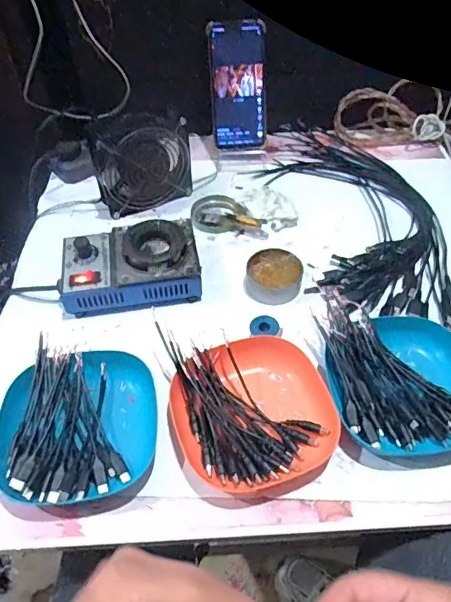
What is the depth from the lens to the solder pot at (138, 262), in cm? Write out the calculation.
Opposite edges: (58, 282), (199, 262)
Real span across the view ≈ 16.2 cm
Span in pixels = √((199 - 58)² + (282 - 262)²) = 142 px
Focal length ≈ 480 px
Distance from the camera = focal length · real span / span in pixels = 480 · 16.2 / 142 = 54.8 cm
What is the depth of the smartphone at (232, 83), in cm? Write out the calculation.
Opposite edges: (235, 20), (238, 148)
Real span across the view ≈ 17.9 cm
Span in pixels = √((238 - 235)² + (148 - 20)²) = 128 px
Distance from the camera = focal length · real span / span in pixels = 480 · 17.9 / 128 = 67.1 cm
